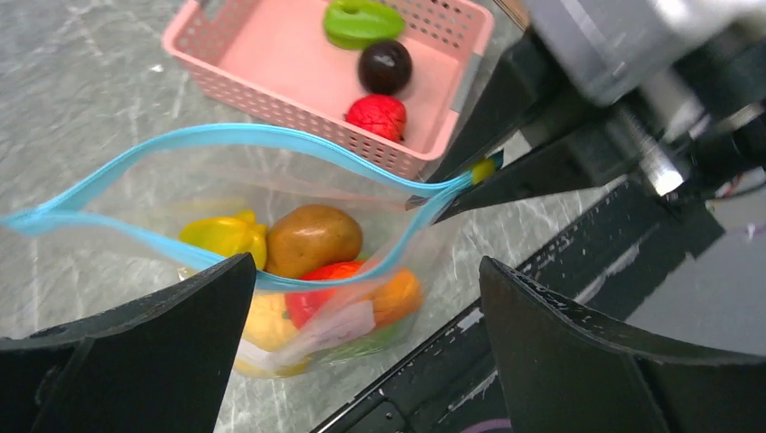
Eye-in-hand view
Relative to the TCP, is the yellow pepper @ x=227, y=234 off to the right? No
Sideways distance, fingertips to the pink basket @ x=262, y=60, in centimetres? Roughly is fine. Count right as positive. -14
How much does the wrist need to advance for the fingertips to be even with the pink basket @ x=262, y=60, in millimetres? 367
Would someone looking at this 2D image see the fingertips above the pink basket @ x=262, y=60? No
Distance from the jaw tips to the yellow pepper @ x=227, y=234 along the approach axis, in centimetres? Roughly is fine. 8
